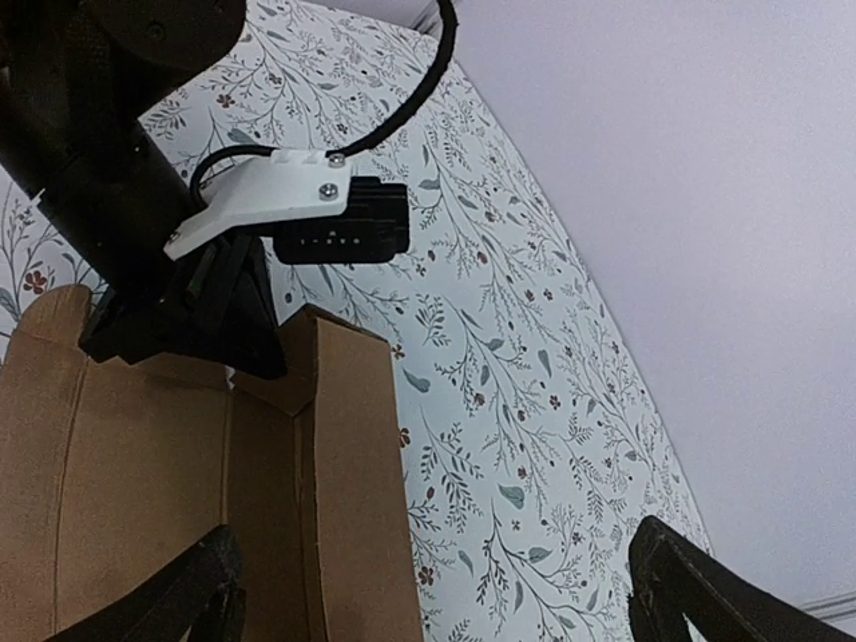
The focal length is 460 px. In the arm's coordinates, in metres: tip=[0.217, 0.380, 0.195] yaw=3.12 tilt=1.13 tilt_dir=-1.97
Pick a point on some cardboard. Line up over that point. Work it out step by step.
Cardboard: pixel (126, 462)
Going straight down, the gripper lands at: (235, 556)
Error right in the picture ≈ -0.068 m
Error up in the picture ≈ 0.039 m
Picture right, in the arm's axes = (cos(yaw), sin(yaw)) = (cos(3.12), sin(3.12)) = (-1.000, 0.022)
Picture up, in the arm's axes = (-sin(yaw), cos(yaw)) = (-0.022, -1.000)
Move = error right × picture right + error up × picture up = -0.068 × (-1.000, 0.022) + 0.039 × (-0.022, -1.000) = (0.067, -0.040) m
Goal = tip + move = (0.217, 0.380) + (0.067, -0.040) = (0.284, 0.340) m
Distance to move = √(0.067² + (-0.040)²) = 0.078 m
Lined up before the move (within 0.02 m)? 0.078 ≥ 0.02, so no
